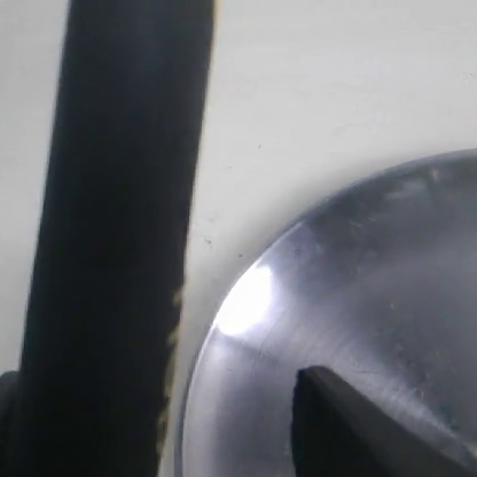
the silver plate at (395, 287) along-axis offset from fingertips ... 0.096 m
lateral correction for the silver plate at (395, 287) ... right by 0.089 m
